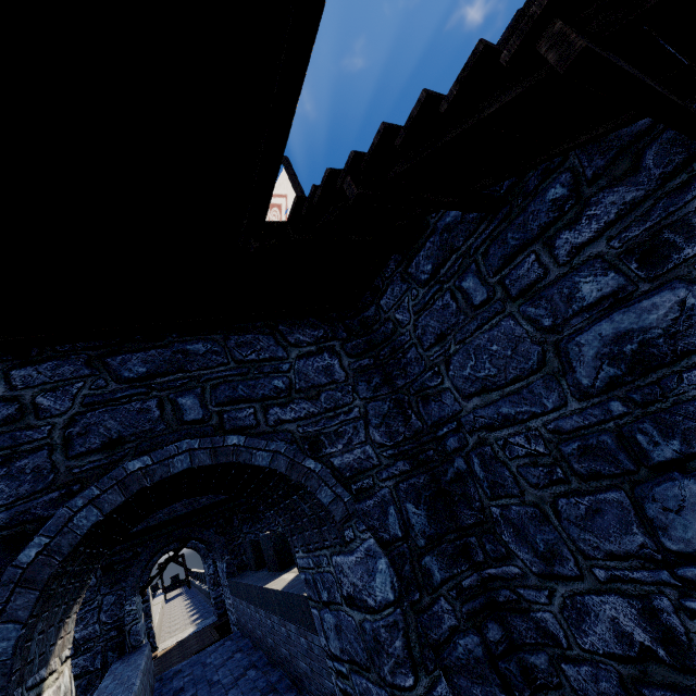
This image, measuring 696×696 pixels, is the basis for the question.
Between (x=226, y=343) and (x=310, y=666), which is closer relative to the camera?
(x=226, y=343)

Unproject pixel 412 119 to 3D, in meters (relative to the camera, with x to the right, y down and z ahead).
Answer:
(0.39, -1.39, 2.11)

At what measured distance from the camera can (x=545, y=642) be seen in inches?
149

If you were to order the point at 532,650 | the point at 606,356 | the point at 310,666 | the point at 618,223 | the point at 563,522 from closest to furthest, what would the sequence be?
the point at 618,223 → the point at 606,356 → the point at 563,522 → the point at 532,650 → the point at 310,666

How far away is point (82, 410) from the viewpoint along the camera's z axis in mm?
3559

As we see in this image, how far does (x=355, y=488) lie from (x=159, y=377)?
105 inches

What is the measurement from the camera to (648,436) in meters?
2.72

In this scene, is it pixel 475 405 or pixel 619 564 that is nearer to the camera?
pixel 619 564

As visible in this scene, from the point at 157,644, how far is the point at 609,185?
2413 centimetres

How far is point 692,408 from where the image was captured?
8.13 feet

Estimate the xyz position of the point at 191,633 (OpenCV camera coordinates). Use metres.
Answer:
(-7.99, 14.62, 17.83)

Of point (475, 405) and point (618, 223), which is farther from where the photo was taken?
point (475, 405)

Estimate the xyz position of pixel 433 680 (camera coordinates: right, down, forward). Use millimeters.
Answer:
(835, 3248, 3402)

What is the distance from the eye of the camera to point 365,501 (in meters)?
4.27

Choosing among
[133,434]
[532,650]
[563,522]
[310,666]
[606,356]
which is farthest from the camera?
[310,666]

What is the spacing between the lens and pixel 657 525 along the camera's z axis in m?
2.76

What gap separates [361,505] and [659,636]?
2.80 m

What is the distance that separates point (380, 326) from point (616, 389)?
10.2 ft

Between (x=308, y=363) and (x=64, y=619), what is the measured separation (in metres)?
3.85

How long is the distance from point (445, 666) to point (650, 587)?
222cm

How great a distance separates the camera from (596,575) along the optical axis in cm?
321

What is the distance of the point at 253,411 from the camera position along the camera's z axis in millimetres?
4266

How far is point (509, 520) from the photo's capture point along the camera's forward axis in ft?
12.9
